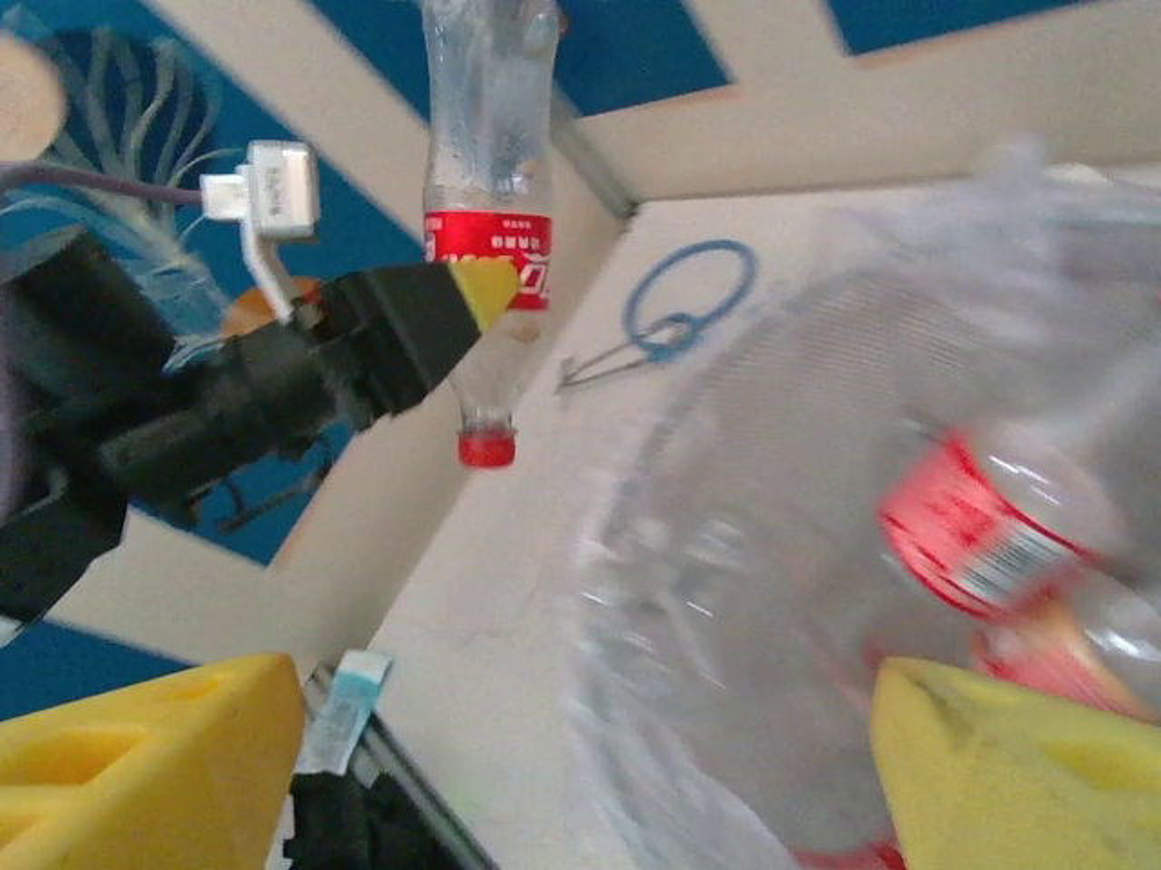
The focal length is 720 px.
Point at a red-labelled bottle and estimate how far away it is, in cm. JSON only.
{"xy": [490, 46], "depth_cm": 32.6}
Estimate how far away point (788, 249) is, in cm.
73.0
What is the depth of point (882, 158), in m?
0.693
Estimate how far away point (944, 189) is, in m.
0.649
